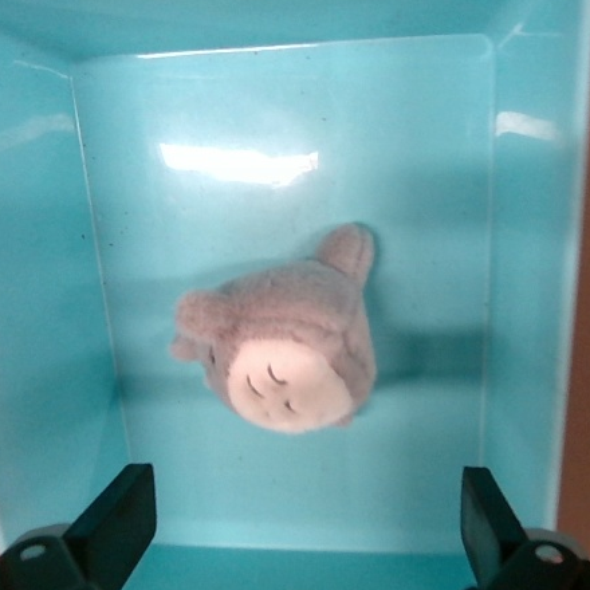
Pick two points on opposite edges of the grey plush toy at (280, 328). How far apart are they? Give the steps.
True size ≈ 9.0 cm
Edges: (177, 330), (367, 327)
Size in the image = √((367 - 177)² + (330 - 327)²) = 190 px
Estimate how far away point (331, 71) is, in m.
0.260
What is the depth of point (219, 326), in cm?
23.2
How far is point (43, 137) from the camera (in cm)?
25.1
